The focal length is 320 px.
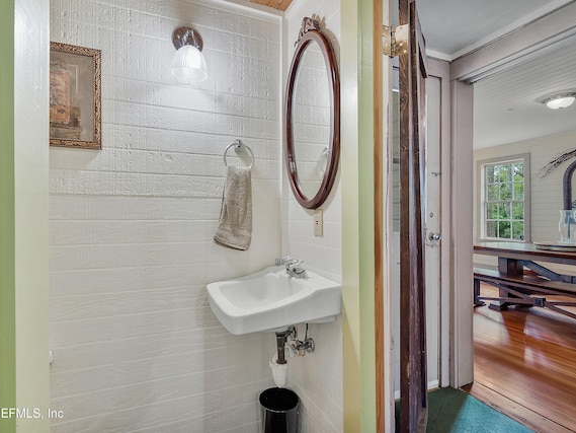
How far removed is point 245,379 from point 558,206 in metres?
5.85

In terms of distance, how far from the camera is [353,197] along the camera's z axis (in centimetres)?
121

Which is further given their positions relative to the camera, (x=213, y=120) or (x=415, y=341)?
(x=213, y=120)

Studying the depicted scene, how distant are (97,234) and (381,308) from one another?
4.23 ft

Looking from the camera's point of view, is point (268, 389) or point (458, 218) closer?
point (268, 389)

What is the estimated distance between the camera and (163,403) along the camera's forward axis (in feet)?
5.08

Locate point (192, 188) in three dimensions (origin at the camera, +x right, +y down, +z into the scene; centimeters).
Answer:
(-49, -15, 161)

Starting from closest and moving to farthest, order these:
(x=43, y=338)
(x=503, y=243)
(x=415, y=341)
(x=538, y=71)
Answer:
1. (x=43, y=338)
2. (x=415, y=341)
3. (x=538, y=71)
4. (x=503, y=243)

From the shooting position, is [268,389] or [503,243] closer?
[268,389]

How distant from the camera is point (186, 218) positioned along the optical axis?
63.1 inches

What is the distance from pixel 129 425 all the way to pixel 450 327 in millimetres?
1934

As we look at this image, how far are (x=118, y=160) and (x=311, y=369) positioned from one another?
1.37 m

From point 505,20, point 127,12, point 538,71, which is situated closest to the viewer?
point 127,12

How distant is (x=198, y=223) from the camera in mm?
1629

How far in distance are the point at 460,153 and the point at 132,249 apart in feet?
6.65

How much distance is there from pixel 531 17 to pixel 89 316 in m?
2.68

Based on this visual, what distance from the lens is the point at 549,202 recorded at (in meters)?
5.30

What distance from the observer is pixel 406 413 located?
118cm

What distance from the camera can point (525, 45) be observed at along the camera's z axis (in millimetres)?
1741

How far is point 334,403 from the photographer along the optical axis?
1368 mm

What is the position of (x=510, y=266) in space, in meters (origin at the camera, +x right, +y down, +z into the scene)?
(2.66, 0.59, 3.89)

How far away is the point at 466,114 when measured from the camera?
2.11 m

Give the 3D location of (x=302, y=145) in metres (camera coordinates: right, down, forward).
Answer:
(0.07, -0.36, 1.62)
